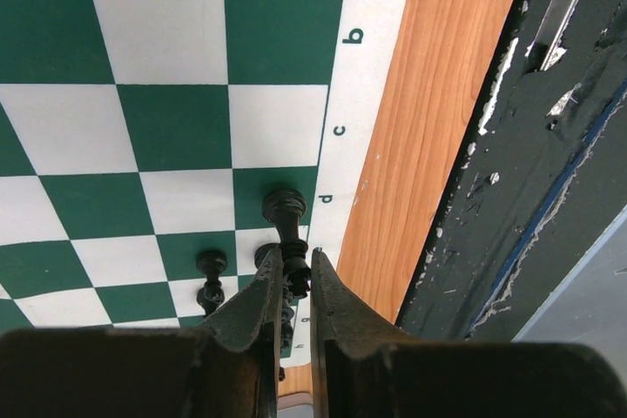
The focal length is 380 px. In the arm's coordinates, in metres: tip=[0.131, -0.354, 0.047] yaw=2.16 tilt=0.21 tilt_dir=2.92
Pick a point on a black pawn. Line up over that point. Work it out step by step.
Black pawn: at (285, 206)
Spot straight below the gripper: (293, 233)
Offset right in the picture ~ -0.001 m
Offset up in the picture ~ 0.006 m
Picture right, in the arm's axes = (cos(yaw), sin(yaw)) = (cos(2.16), sin(2.16)) = (-0.556, 0.831)
Picture up, in the arm's axes = (-sin(yaw), cos(yaw)) = (-0.831, -0.556)
Move = offset right * picture right + offset up * picture up = -0.001 * (-0.556, 0.831) + 0.006 * (-0.831, -0.556) = (-0.004, -0.004) m
New position = tip + move = (0.131, -0.354) + (-0.004, -0.004) = (0.127, -0.358) m
Length of the move = sqrt((-0.004)**2 + (-0.004)**2) = 0.006 m
Lined up before moving (within 0.02 m)? 0.006 < 0.02, so yes
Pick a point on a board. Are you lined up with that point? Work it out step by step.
Board: at (126, 115)
Spot straight below the gripper: (293, 233)
Offset right in the picture ~ -0.057 m
Offset up in the picture ~ 0.049 m
Picture right, in the arm's axes = (cos(yaw), sin(yaw)) = (cos(2.16), sin(2.16)) = (-0.556, 0.831)
Picture up, in the arm's axes = (-sin(yaw), cos(yaw)) = (-0.831, -0.556)
Move = offset right * picture right + offset up * picture up = -0.057 * (-0.556, 0.831) + 0.049 * (-0.831, -0.556) = (-0.009, -0.075) m
New position = tip + move = (0.131, -0.354) + (-0.009, -0.075) = (0.122, -0.429) m
Length of the move = sqrt((-0.009)**2 + (-0.075)**2) = 0.076 m
Lined up (within 0.02 m)? 0.076 >= 0.02, so no
